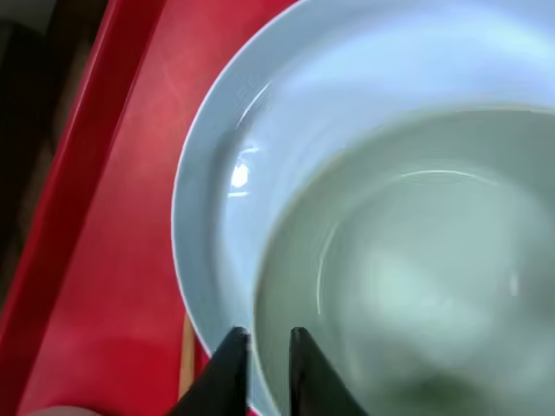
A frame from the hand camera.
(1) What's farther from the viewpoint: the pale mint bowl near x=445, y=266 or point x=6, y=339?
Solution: point x=6, y=339
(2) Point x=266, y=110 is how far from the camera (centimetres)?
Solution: roughly 15.6 centimetres
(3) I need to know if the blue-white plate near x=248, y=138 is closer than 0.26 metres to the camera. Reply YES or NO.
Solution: YES
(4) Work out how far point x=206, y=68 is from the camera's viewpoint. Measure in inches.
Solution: roughly 6.6 inches
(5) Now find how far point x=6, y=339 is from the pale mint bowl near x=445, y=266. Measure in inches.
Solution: roughly 7.9 inches
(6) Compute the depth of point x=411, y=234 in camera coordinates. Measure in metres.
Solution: roughly 0.148 metres
